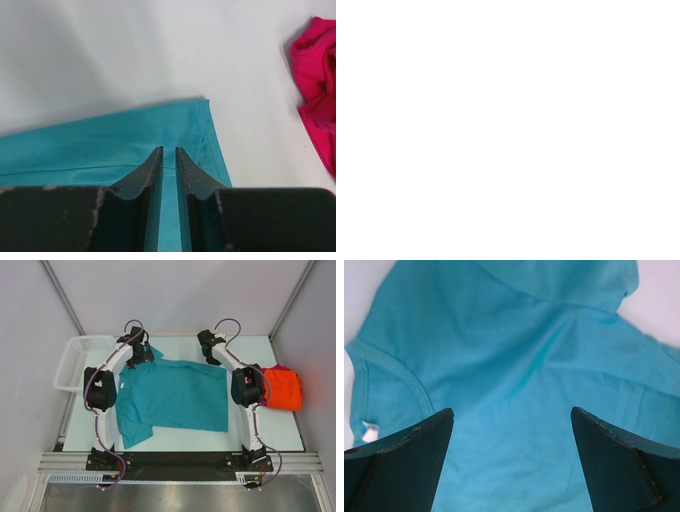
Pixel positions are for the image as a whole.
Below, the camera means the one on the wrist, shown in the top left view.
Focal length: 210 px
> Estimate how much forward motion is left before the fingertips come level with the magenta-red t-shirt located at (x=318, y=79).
99 millimeters
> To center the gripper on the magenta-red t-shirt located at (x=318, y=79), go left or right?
Right
